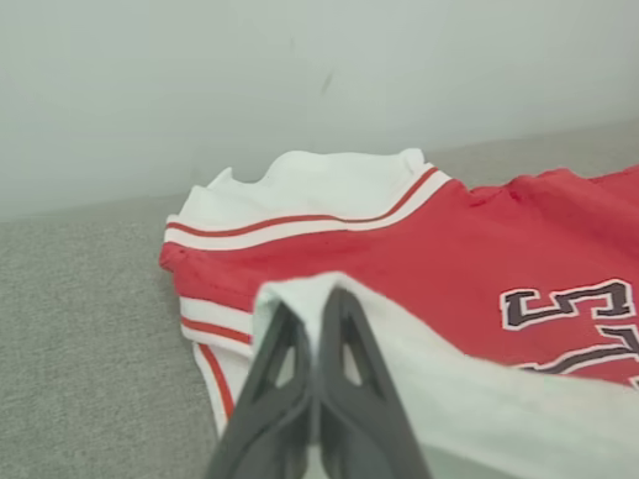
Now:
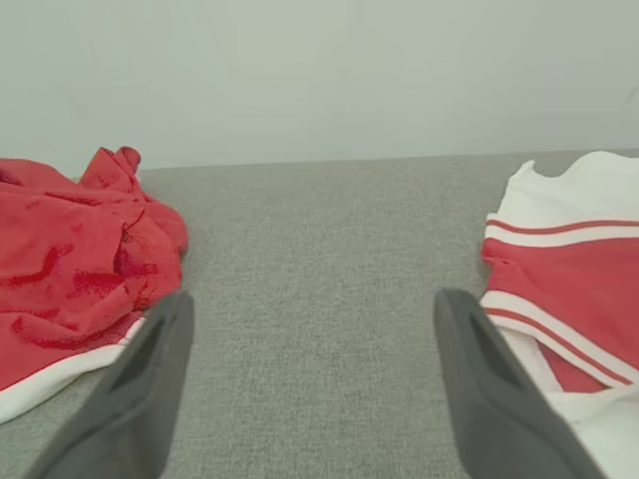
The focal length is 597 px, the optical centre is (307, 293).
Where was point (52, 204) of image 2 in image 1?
out of view
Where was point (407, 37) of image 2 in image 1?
[22, 32]
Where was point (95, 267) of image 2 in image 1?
out of view
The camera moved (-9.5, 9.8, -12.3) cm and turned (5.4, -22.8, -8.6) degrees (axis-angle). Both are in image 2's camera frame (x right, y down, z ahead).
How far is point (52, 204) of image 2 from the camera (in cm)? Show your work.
In image 1: out of view, so can't triangulate
Estimated depth ≈ 32.0 cm
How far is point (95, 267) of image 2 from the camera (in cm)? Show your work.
In image 1: out of view, so can't triangulate
Estimated depth ≈ 30.2 cm
